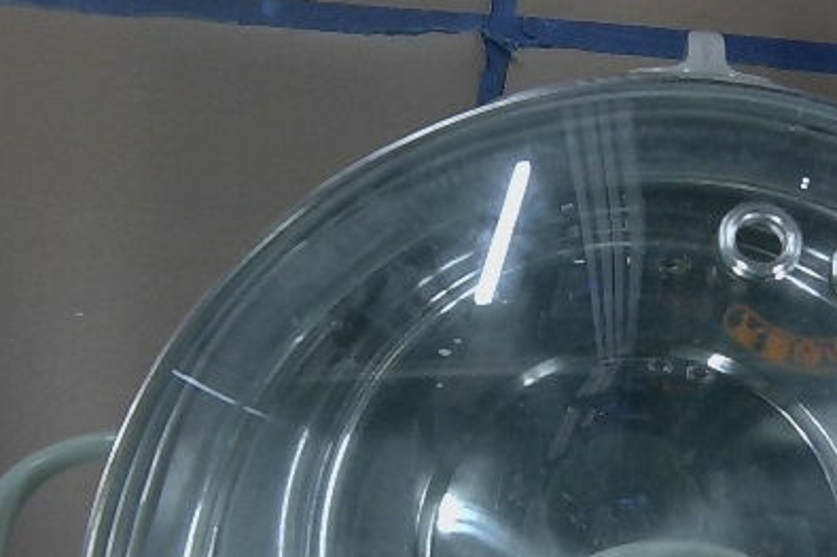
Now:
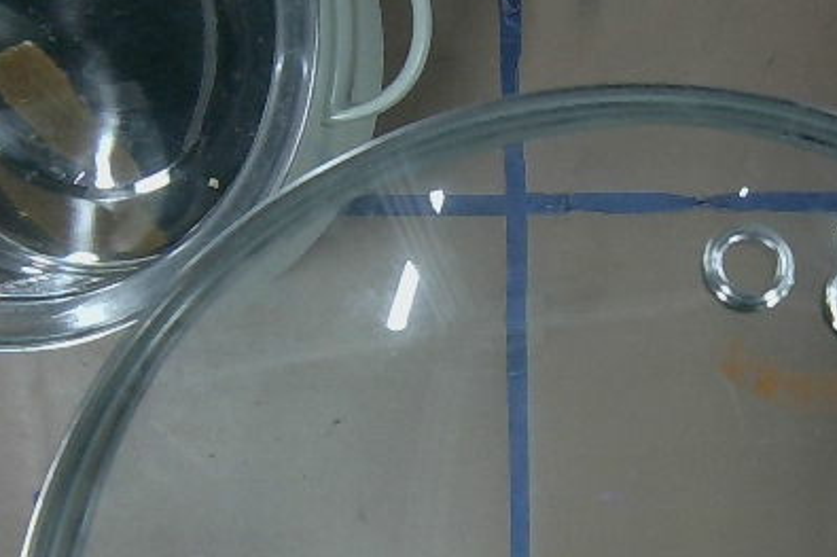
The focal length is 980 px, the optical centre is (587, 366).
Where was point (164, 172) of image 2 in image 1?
out of view
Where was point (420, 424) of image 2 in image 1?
out of view
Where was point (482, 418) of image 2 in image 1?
out of view
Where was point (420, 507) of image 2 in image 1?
out of view
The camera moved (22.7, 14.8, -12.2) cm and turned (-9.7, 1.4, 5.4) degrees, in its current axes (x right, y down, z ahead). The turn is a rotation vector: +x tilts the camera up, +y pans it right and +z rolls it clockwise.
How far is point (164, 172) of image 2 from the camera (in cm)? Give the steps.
Same point in image 1: out of view, so can't triangulate
Depth by eye ~ 43.6 cm
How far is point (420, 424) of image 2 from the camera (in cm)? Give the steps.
Same point in image 1: out of view, so can't triangulate
Depth by eye ~ 45.2 cm
